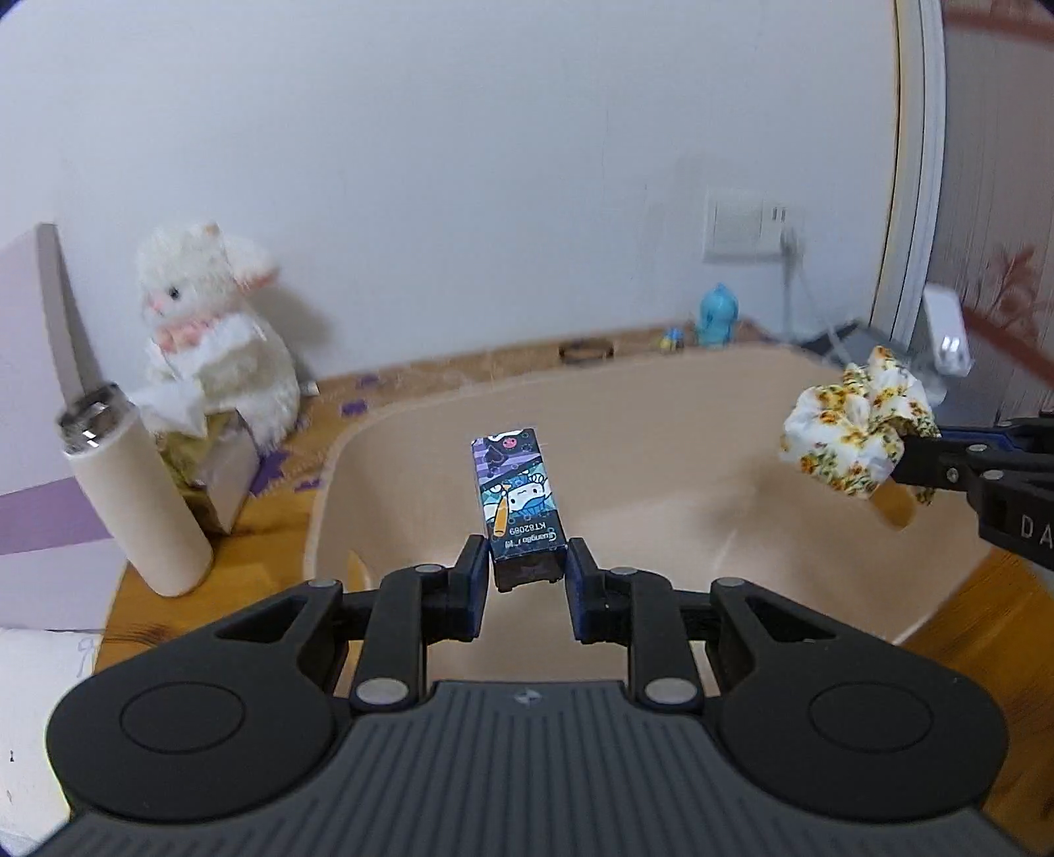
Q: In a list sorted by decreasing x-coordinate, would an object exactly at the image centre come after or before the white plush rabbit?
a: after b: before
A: b
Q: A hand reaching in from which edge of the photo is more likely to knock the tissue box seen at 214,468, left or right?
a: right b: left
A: b
